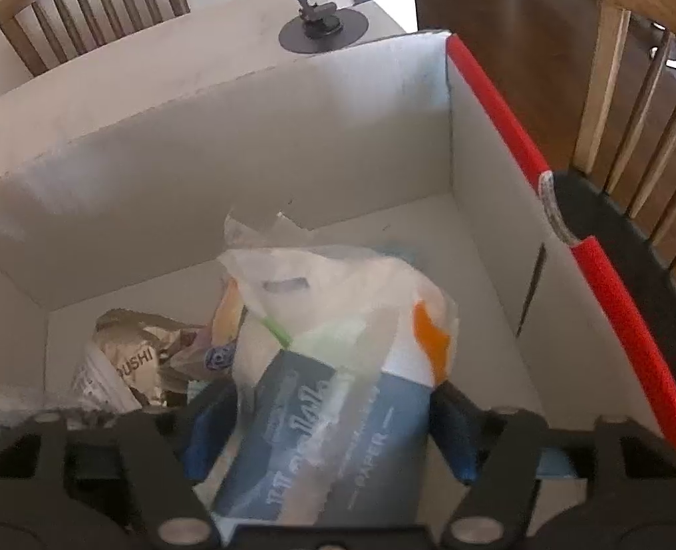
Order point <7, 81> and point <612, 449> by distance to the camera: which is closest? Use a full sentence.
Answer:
Comparing point <7, 81> with point <612, 449>, the nearer to the camera is point <612, 449>.
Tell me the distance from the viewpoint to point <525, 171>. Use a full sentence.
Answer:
Point <525, 171> lies at roughly 161 mm from the camera.
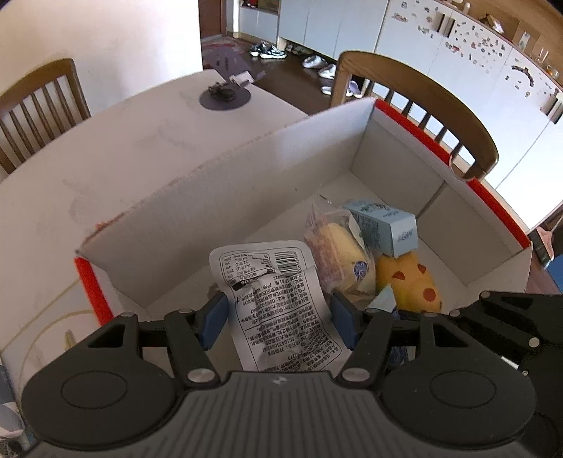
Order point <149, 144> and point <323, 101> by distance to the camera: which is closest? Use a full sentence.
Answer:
Comparing point <149, 144> with point <323, 101>, the nearer to the camera is point <149, 144>.
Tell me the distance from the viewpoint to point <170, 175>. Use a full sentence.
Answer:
Point <170, 175> lies at roughly 289 mm from the camera.
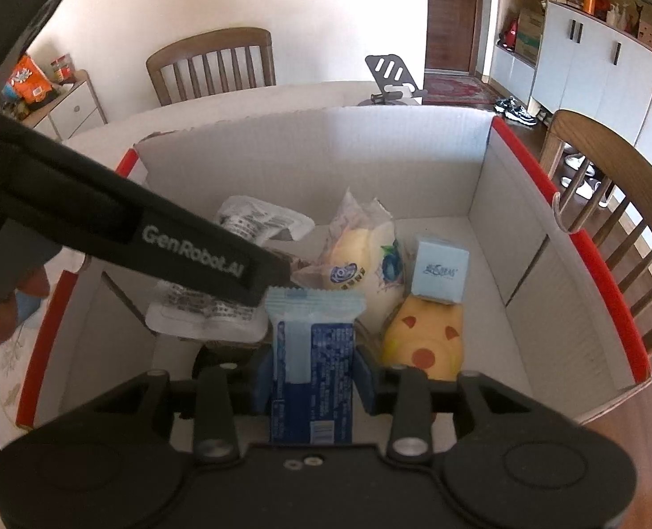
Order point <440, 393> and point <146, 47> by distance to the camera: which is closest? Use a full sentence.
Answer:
Comparing point <440, 393> with point <146, 47>, the nearer to the camera is point <440, 393>.
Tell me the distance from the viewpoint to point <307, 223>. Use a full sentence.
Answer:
Point <307, 223> lies at roughly 209 mm from the camera.
